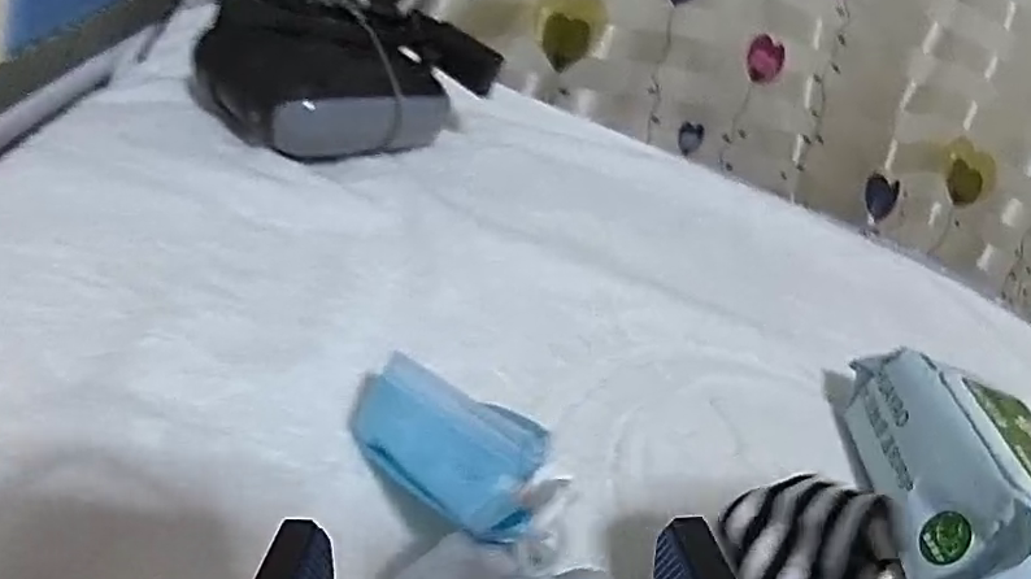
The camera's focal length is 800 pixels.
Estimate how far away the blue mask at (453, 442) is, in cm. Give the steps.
Physical size ≈ 3.3 cm
Edge pixels: (422, 502), (475, 401)
Size in the image = √((475 − 422)² + (502 − 401)²) = 114 px
Distance = focal length × physical size / size in the image = 800 × 3.3 / 114 = 23.2 cm
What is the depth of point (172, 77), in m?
0.443
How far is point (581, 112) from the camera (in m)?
0.707
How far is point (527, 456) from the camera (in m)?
0.209
